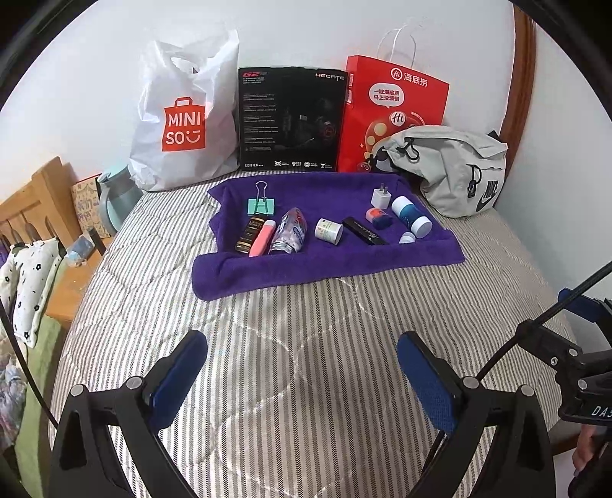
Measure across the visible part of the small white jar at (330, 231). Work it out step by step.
Physical size ≈ 3.7 cm
Edges: (315, 226), (341, 235)
Size in the image = sqrt((341 - 315)^2 + (235 - 226)^2) = 28 px
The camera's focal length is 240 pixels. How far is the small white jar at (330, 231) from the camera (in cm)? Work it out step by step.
Distance from the camera = focal length * physical size / size in the image = 240 * 3.7 / 28 = 31.7 cm
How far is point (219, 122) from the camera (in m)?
0.35
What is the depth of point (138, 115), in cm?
30.8
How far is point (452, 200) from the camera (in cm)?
37.9
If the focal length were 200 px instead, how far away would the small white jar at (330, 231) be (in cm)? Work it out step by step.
Distance from the camera = focal length * physical size / size in the image = 200 * 3.7 / 28 = 26.4 cm
